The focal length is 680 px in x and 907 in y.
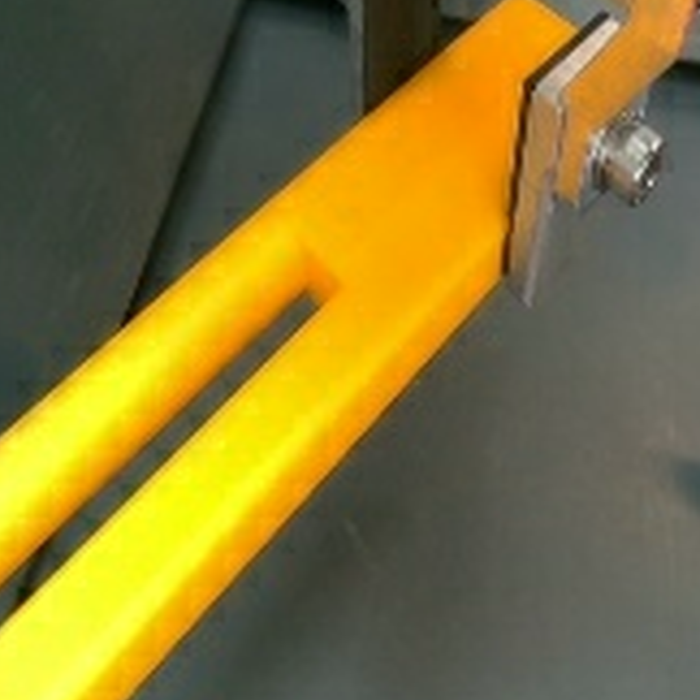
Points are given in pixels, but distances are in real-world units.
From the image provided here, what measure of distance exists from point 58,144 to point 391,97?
129mm

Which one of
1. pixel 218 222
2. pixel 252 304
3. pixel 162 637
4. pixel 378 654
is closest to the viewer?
pixel 162 637

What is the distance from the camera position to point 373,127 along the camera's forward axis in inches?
5.91

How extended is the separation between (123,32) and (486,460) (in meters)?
0.174

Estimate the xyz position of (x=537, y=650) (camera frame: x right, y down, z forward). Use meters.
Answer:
(0.055, 0.066, 0.196)

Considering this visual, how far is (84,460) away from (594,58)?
0.337ft

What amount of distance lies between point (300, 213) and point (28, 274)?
4.64 inches

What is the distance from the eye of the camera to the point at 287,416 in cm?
12.1

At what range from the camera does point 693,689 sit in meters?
0.189

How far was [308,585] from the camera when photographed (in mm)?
208

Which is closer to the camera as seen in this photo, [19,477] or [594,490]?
[19,477]

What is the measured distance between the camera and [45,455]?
122 millimetres

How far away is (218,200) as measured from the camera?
26.6 centimetres

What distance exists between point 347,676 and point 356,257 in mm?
104

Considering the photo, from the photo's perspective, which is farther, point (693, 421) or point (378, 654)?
point (693, 421)

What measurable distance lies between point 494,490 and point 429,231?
0.099 m

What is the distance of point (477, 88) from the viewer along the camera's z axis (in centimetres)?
15.4

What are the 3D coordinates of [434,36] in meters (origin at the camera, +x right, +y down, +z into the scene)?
(0.020, -0.056, 0.159)

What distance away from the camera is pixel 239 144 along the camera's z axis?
10.90 inches

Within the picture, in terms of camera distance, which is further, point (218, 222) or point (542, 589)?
point (218, 222)

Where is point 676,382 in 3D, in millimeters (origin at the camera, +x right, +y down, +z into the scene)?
(114, 9, 226)

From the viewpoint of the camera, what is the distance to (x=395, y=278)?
13.2 centimetres

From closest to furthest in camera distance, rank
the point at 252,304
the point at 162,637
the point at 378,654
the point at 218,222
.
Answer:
the point at 162,637
the point at 252,304
the point at 378,654
the point at 218,222
